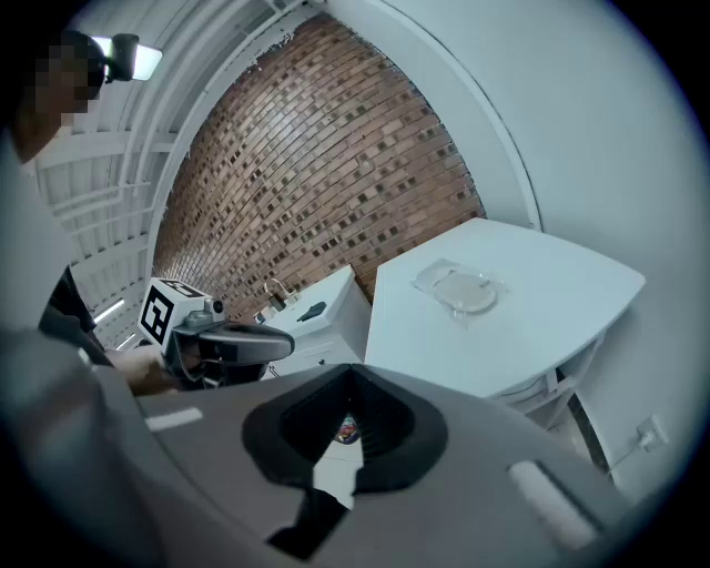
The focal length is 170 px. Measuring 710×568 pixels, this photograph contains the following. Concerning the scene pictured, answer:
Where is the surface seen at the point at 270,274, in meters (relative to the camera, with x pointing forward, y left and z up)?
(1.238, 0.647, 0.059)

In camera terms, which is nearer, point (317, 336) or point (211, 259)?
point (317, 336)

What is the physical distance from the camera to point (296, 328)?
68.4 centimetres

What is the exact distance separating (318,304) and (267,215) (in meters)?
0.733

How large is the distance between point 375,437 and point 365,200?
0.967 m

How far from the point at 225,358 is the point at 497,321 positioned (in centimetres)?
42.5

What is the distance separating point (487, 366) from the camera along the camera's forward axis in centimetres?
20.4

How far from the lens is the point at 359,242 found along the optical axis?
0.987m

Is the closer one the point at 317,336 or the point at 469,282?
the point at 469,282

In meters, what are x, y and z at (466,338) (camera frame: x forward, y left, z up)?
(0.272, -0.214, -0.107)

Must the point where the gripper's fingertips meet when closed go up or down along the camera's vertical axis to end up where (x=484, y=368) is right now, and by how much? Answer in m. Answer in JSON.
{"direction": "down", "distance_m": 0.083}

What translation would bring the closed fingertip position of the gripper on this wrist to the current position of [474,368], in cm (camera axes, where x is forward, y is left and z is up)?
(11.0, -20.1, -8.6)

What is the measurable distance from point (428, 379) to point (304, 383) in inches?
10.17

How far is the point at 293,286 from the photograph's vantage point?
1240 mm

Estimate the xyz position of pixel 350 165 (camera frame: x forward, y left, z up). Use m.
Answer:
(0.805, 0.015, 0.631)

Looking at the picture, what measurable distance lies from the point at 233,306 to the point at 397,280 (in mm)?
1709

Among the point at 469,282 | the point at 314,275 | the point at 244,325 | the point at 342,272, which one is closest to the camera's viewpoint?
the point at 244,325

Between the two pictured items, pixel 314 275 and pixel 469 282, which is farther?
pixel 314 275

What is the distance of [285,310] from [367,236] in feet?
2.478

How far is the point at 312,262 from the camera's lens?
3.650 feet

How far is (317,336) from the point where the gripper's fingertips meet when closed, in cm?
65.9

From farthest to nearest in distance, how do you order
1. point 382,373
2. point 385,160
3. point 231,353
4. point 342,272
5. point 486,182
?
point 342,272 → point 385,160 → point 486,182 → point 231,353 → point 382,373

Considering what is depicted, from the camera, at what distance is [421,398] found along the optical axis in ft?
0.208

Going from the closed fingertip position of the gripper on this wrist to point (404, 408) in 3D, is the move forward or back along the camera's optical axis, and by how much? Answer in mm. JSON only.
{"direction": "back", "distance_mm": 46}

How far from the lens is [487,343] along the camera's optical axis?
0.236 metres

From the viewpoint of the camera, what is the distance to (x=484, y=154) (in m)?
0.484

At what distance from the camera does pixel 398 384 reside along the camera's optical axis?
3.16 inches
